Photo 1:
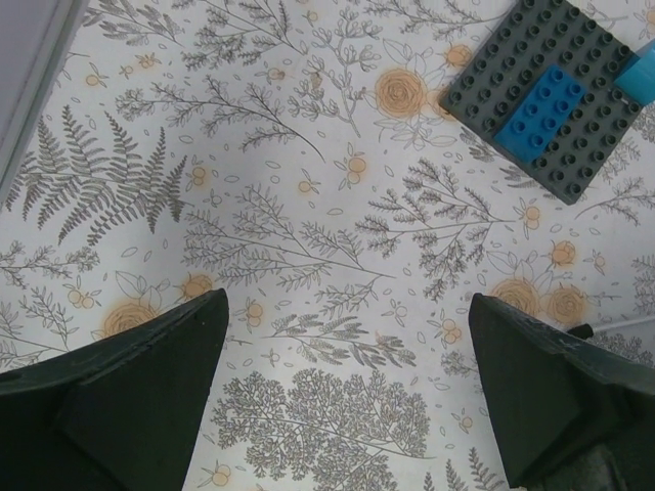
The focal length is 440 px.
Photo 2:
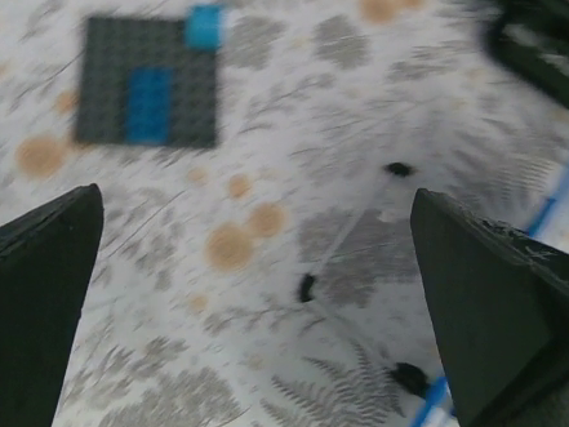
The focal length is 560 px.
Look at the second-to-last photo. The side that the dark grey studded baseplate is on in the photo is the right.
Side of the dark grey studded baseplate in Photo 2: left.
